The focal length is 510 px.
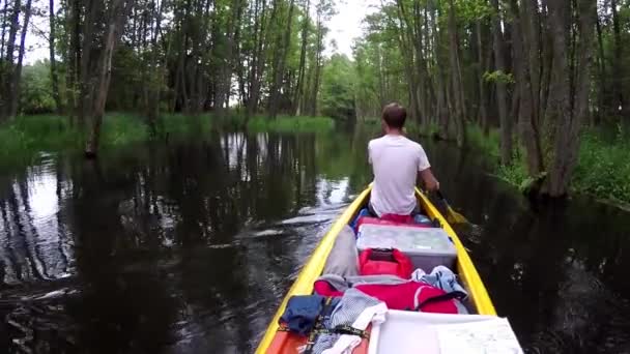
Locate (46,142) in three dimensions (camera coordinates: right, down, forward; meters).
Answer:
(-9.46, -1.22, 17.95)

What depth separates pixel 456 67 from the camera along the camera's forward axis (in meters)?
22.7

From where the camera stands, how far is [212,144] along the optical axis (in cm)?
2414

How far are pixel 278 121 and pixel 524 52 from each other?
30115 mm

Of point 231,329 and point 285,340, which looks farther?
point 231,329

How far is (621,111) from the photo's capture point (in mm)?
22062

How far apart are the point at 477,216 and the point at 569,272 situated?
9.66 feet

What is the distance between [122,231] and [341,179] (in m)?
6.86

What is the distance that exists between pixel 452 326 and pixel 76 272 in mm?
4649

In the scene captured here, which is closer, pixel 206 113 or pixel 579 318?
pixel 579 318

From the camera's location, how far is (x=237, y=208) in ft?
30.8

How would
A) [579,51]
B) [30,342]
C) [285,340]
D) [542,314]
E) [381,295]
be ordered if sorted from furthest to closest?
[579,51]
[542,314]
[30,342]
[381,295]
[285,340]

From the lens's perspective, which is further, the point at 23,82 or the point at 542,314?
the point at 23,82

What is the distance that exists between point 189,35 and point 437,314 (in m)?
33.2

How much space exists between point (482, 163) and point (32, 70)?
3021 cm

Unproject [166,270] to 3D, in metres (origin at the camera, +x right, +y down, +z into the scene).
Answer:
(-1.74, 1.09, 5.96)

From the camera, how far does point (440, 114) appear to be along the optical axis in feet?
102

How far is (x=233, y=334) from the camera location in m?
4.36

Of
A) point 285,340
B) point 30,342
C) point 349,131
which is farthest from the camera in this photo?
point 349,131

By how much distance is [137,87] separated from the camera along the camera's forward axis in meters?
29.3

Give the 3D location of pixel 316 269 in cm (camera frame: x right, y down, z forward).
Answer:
(1, 67, 370)

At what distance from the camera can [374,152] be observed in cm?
503

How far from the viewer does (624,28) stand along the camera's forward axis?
2234 cm
